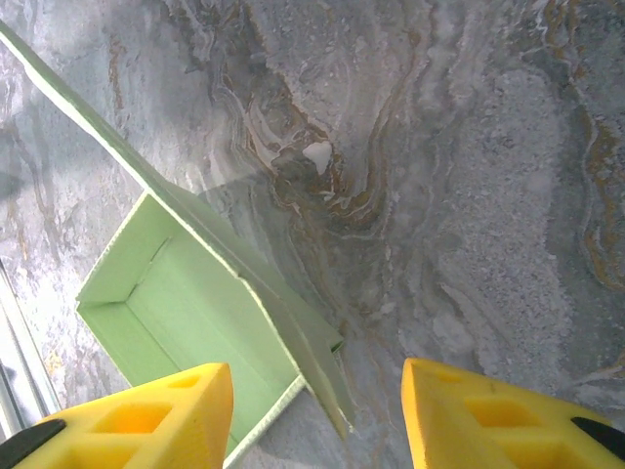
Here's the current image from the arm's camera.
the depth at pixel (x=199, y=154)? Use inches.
11.1
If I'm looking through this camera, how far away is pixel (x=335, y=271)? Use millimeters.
236
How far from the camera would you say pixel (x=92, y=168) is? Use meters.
0.321
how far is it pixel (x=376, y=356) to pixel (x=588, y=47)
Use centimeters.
20.2
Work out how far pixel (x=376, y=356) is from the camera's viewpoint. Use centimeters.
22.2
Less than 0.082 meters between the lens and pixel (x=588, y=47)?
no
